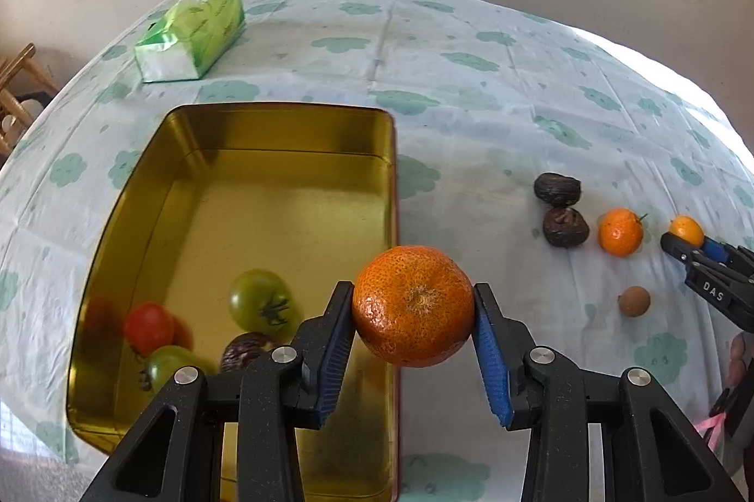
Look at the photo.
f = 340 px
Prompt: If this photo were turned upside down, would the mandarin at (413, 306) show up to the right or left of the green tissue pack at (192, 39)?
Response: left

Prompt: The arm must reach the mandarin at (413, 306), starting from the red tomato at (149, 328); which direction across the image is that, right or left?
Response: right

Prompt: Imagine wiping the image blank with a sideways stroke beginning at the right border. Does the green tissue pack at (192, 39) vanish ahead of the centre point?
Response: no

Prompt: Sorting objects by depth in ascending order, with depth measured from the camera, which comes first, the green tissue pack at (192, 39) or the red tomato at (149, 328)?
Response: the red tomato

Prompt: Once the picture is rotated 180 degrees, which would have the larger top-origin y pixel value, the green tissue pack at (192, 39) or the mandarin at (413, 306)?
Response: the green tissue pack

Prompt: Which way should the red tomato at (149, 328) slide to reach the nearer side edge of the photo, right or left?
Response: left

